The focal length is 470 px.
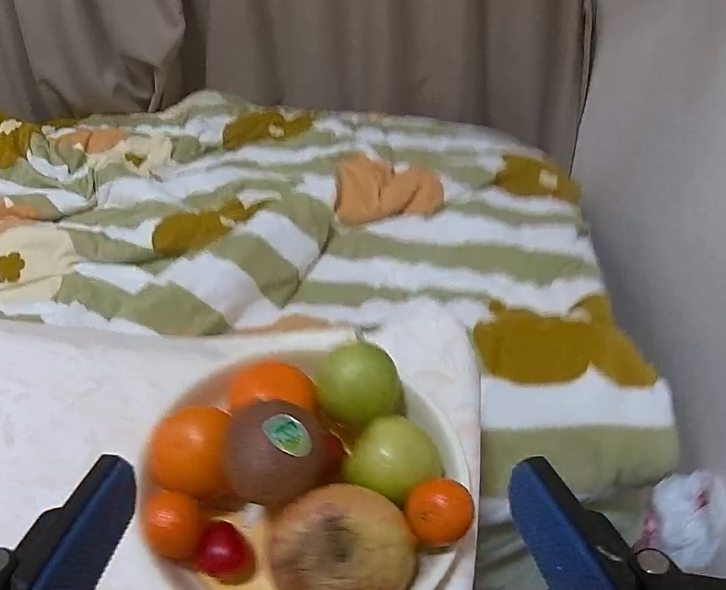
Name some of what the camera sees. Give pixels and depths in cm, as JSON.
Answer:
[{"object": "brown kiwi", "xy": [275, 451], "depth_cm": 21.2}, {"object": "big yellow-red apple", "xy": [343, 553], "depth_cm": 18.6}, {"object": "counter", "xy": [31, 422], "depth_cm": 29.1}, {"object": "small orange", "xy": [440, 511], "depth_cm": 20.9}, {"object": "little red fruit", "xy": [224, 549], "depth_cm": 21.4}]

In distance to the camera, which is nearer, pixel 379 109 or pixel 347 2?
pixel 347 2

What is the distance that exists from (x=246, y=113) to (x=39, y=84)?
74.3 cm

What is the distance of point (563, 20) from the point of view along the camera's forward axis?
102.6 cm

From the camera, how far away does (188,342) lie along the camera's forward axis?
0.381 meters

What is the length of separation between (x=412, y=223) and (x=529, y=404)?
1.491ft

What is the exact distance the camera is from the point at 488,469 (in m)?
0.441

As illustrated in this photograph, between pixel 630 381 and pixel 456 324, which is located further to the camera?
pixel 630 381

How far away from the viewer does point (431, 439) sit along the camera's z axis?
10.06 inches

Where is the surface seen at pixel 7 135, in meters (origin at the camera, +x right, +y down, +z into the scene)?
(-0.892, -0.438, 0.883)

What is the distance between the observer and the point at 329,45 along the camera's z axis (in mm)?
1213

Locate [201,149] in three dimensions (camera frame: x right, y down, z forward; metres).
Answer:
(-0.379, -0.356, 1.032)

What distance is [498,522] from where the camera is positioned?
0.450 m

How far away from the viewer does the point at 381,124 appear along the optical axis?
45.96 inches

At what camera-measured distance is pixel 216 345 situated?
37.8cm

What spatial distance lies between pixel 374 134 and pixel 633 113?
62.3cm

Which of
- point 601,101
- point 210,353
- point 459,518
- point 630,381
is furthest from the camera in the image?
point 601,101

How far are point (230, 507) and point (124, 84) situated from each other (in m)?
1.387
